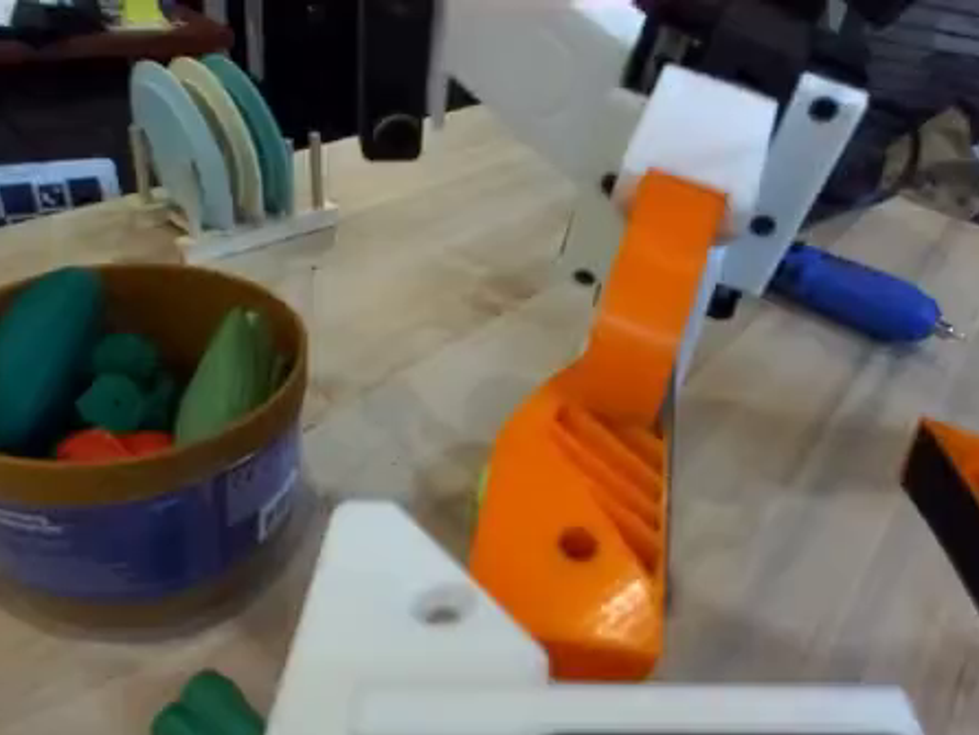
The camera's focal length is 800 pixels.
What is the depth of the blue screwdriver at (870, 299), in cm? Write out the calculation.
Physical size ≈ 4.5 cm
Edges: (858, 330), (881, 273)
Size in pixels = √((881 - 858)² + (330 - 273)²) = 61 px
Distance = focal length · physical size / size in pixels = 800 · 4.5 / 61 = 59.0 cm
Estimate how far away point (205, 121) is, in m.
0.52
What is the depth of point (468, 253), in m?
0.63
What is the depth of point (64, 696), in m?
0.29
